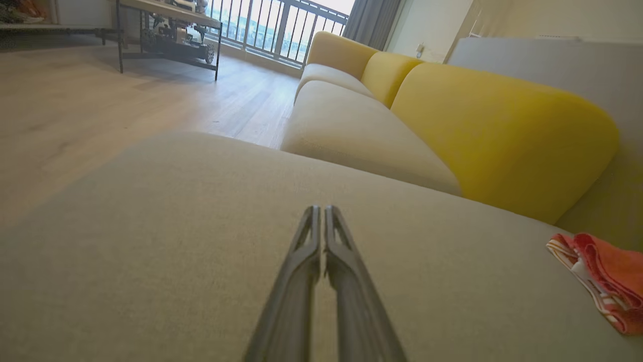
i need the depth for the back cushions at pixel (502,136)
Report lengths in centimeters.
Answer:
72.1 centimeters
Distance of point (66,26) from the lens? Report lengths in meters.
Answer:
1.635 meters
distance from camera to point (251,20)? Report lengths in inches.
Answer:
136.0 inches
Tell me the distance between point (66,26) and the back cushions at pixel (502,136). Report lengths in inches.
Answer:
108.5 inches
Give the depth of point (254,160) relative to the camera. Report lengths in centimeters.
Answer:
40.5 centimeters
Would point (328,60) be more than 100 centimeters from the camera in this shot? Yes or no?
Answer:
Yes
